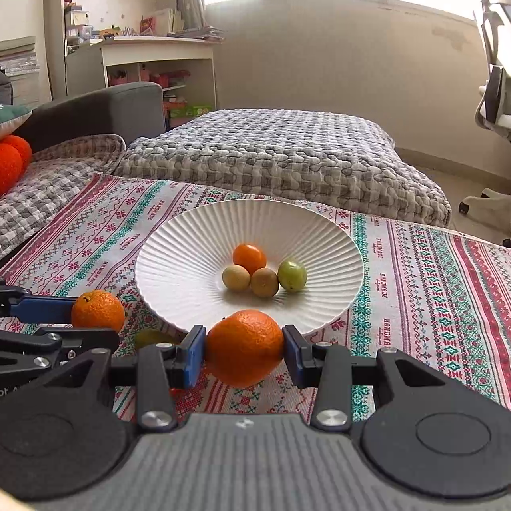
1. Let me know the depth of the white ribbed bowl at (182, 260). Use centimetres. Just the number.
29.4
2. How broad is the larger orange at (244, 345)? Use centimetres. Just the number.
3.8
3. What's the grasp width for the yellow-green fruit at (236, 277)? Use centimetres. Just the number.
2.7
4. How long would a straight line from the larger orange at (244, 345) to the yellow-green fruit at (236, 277) be? Use centimetres. Just the number.
15.0
5. What's the camera depth reading for the larger orange at (244, 345)? Use centimetres. Just the number.
12.4
